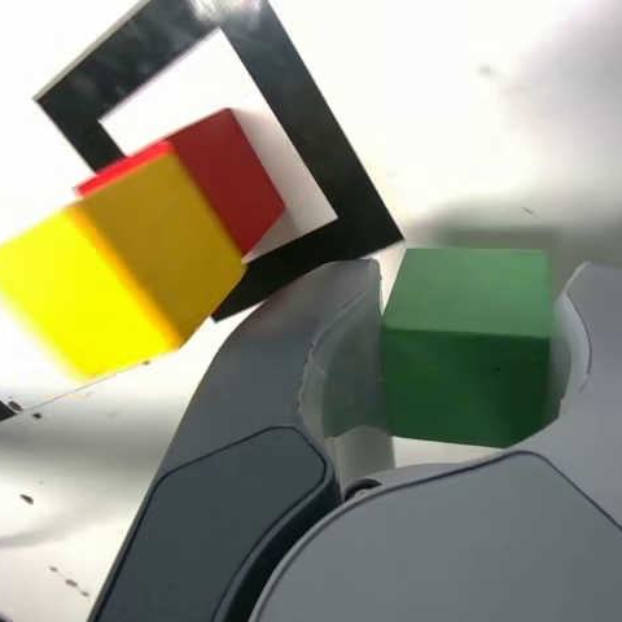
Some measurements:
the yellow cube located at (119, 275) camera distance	0.11 meters
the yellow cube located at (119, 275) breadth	0.04 meters
